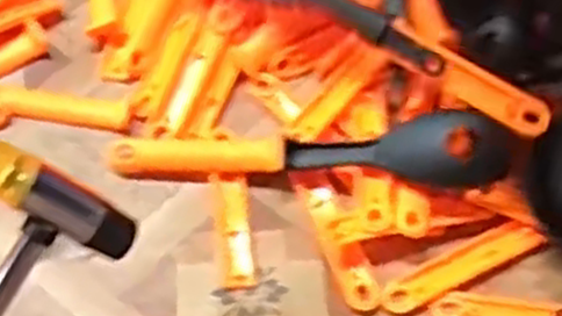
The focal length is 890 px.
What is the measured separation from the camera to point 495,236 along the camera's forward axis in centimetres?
39.8

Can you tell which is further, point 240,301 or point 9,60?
point 9,60

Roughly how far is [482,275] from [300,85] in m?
0.120

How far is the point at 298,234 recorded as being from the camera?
0.391 meters

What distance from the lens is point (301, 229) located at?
0.392 m

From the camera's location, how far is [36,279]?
0.364 metres

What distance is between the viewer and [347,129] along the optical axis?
1.350 ft

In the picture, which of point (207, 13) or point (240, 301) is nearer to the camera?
point (240, 301)

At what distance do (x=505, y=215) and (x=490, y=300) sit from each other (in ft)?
0.133

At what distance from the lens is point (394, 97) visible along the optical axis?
16.27 inches

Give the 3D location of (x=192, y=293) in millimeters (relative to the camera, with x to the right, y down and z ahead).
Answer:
(-38, 57, 373)

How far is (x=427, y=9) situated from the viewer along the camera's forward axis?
1.337 feet

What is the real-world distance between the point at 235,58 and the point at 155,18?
0.046 m

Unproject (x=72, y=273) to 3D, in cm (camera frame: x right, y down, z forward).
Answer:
(-8.8, 4.9, 36.9)

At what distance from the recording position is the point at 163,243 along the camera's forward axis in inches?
15.02

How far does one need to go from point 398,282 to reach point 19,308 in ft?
0.521

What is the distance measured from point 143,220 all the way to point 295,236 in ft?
0.219

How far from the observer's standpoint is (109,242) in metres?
0.308

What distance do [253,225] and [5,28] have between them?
0.503 feet

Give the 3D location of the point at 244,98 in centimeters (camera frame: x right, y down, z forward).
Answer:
(-1.8, -2.8, 41.9)
